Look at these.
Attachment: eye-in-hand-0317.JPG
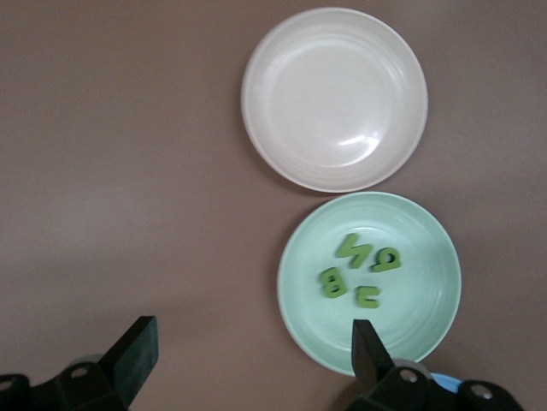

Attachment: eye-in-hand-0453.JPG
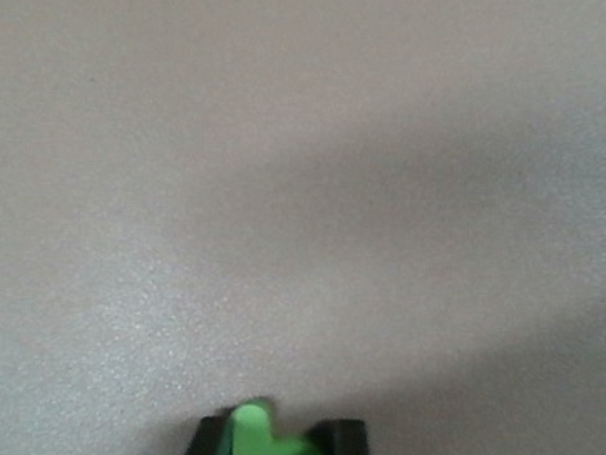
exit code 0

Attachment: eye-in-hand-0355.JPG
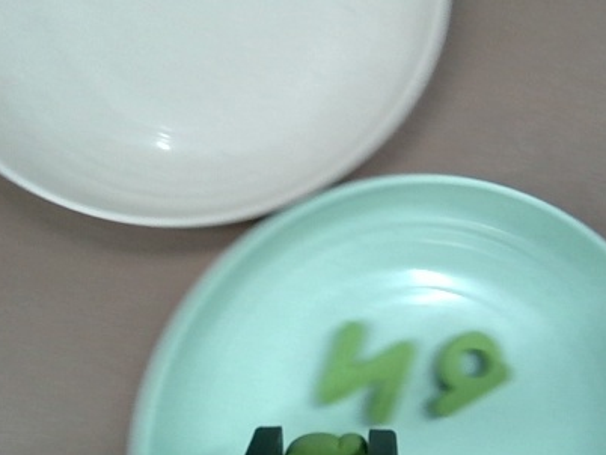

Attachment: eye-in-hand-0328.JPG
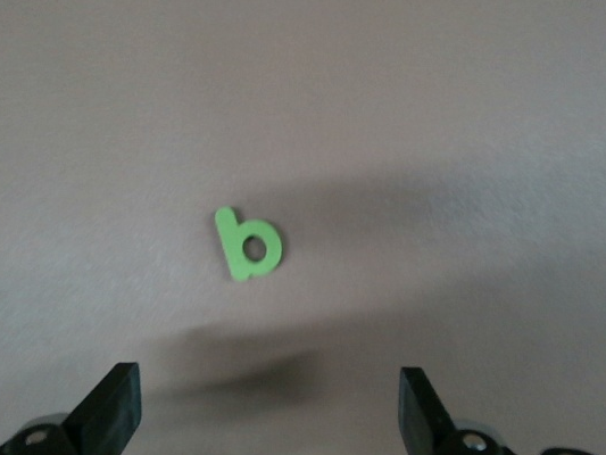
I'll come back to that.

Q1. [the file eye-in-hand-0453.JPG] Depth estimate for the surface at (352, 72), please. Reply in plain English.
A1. 17.0cm or so.

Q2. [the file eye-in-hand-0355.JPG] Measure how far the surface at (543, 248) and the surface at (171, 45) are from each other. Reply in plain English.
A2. I'd say 16.4cm.

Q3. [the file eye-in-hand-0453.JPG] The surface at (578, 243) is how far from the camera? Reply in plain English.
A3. It's about 16.1cm away.

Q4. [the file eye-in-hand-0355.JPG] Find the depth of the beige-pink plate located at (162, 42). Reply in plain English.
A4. Its depth is about 23.9cm.

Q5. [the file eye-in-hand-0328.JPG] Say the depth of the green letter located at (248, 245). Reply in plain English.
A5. The depth is 20.1cm.

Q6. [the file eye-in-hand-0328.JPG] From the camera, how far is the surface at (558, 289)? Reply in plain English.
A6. 20.8cm.

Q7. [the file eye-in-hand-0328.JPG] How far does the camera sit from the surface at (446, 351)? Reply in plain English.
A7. I'd say 20.4cm.

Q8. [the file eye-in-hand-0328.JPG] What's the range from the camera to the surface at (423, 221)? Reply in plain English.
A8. Roughly 20.6cm.

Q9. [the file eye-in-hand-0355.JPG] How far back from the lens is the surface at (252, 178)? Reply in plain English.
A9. Estimated at 22.3cm.

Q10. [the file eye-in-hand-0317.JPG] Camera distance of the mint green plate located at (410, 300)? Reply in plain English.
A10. It's about 37.2cm away.

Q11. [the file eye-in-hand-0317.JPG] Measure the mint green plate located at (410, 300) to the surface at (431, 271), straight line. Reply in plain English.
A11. approx 3.9cm

